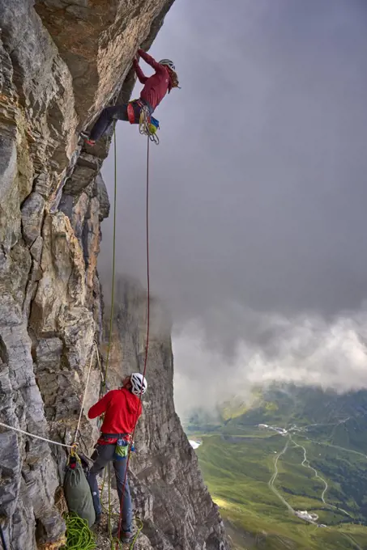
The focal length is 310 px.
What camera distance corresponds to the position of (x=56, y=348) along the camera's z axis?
10172 millimetres

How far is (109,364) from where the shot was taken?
1545 inches

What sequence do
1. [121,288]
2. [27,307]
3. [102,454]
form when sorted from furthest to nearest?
[121,288]
[27,307]
[102,454]

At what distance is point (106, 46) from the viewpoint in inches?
276

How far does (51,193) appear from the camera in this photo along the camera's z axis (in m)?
9.56

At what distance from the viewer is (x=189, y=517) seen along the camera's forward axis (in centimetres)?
3272

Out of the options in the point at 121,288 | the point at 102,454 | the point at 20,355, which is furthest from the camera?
the point at 121,288

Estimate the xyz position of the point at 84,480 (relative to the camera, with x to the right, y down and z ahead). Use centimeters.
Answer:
(-229, 477, 711)

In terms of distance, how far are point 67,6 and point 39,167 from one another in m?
3.61

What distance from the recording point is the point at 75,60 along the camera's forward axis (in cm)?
711

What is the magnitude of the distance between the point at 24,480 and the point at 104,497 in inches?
274

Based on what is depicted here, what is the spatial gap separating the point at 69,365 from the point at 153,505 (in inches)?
1111

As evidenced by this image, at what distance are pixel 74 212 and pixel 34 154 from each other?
32.0 feet

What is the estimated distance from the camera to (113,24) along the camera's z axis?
647 centimetres

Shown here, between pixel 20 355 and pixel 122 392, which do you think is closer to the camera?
pixel 20 355

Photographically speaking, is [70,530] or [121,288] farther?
[121,288]

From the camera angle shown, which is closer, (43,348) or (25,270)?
(25,270)

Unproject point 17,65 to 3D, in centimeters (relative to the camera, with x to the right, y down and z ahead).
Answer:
(-327, -413, 605)

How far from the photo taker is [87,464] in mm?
7727

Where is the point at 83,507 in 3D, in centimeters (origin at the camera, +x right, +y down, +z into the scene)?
(-225, 526, 693)

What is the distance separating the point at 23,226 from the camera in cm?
763

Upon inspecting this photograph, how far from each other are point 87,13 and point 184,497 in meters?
43.5

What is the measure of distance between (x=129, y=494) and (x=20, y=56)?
996cm
